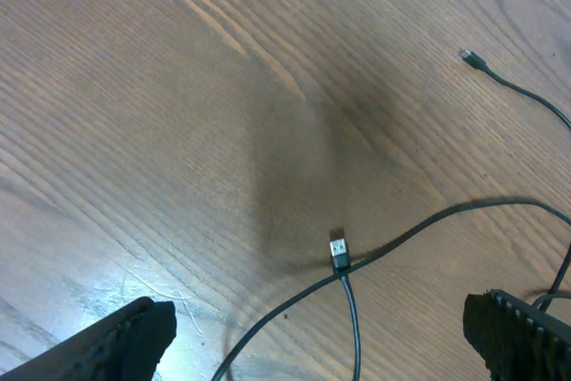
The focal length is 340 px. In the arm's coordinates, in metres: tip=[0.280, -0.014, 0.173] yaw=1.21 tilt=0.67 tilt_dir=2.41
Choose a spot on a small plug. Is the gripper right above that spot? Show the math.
Small plug: at (477, 62)
Going straight down, the gripper lands at: (252, 270)
Error right in the picture ≈ 0.218 m
Error up in the picture ≈ 0.206 m
Picture right, in the arm's axes = (cos(yaw), sin(yaw)) = (cos(1.21), sin(1.21)) = (0.353, 0.936)
Picture up, in the arm's axes = (-sin(yaw), cos(yaw)) = (-0.936, 0.353)
Move = error right * picture right + error up * picture up = 0.218 * (0.353, 0.936) + 0.206 * (-0.936, 0.353) = (-0.116, 0.277) m
Goal = tip + move = (0.280, -0.014) + (-0.116, 0.277) = (0.164, 0.263) m
Length of the move = sqrt((-0.116)^2 + 0.277^2) = 0.300 m
Lined up (within 0.02 m)? 0.300 >= 0.02, so no
